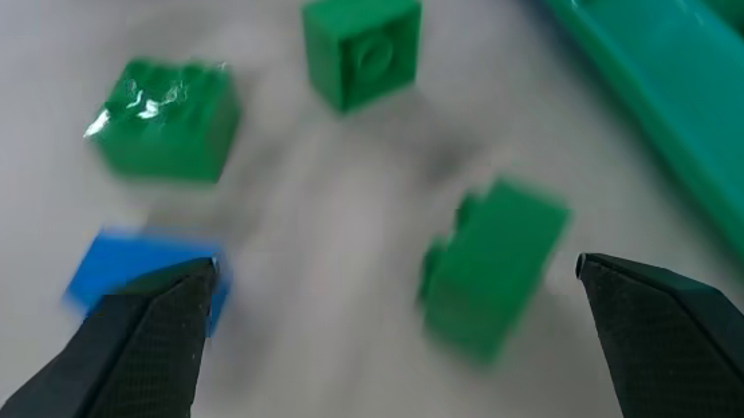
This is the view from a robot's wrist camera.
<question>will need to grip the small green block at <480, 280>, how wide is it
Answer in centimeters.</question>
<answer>~2.3 cm.</answer>
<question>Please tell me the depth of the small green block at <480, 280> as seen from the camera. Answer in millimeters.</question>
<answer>~120 mm.</answer>
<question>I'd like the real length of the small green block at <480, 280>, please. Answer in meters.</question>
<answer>~0.044 m.</answer>
